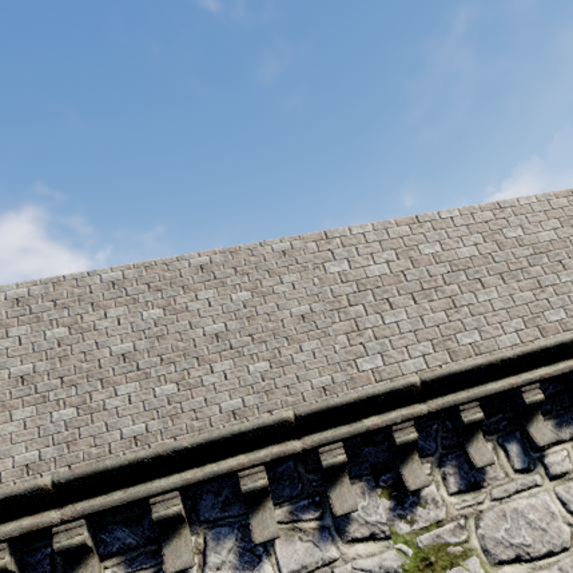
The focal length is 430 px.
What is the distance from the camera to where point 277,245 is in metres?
6.28

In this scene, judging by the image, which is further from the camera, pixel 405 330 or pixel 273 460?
pixel 405 330

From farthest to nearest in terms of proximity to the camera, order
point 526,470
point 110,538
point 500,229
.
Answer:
point 500,229
point 526,470
point 110,538

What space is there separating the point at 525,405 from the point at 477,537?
6.19 feet

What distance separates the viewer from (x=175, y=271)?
5984 millimetres

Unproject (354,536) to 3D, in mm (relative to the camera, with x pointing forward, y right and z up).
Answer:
(5045, 857, -3134)

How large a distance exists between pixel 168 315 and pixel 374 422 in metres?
2.99

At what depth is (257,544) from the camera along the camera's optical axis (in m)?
4.80

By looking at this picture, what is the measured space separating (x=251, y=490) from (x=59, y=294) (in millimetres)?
3451

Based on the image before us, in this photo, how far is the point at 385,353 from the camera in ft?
18.5

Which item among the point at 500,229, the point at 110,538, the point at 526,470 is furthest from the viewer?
the point at 500,229

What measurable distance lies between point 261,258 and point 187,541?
12.0 feet

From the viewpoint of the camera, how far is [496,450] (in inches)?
220

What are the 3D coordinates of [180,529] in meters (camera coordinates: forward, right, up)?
(4.89, -1.21, -2.84)

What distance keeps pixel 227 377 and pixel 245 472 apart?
116cm

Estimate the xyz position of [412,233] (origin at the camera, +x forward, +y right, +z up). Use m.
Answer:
(6.55, 1.96, 0.80)

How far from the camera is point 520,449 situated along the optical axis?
5623mm

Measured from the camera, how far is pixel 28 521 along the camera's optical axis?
15.2ft

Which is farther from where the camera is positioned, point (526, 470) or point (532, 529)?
point (526, 470)

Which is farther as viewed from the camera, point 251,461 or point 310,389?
point 310,389

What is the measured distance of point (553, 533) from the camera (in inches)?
203

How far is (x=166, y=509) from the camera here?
4.78 metres

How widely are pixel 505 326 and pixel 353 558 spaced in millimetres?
3776
